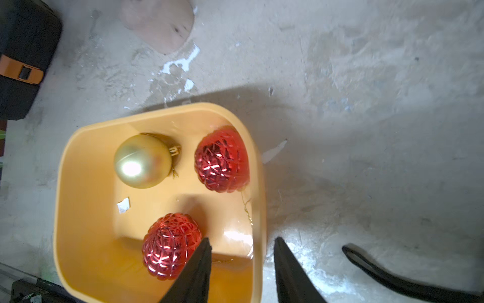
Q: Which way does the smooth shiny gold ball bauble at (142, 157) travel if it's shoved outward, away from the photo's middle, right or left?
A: left
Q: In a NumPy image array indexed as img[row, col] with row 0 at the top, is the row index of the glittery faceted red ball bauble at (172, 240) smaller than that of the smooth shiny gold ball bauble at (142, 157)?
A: no
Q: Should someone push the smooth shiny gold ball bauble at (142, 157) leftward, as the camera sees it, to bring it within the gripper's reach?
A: no
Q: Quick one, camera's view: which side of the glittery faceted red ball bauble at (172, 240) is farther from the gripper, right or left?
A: left
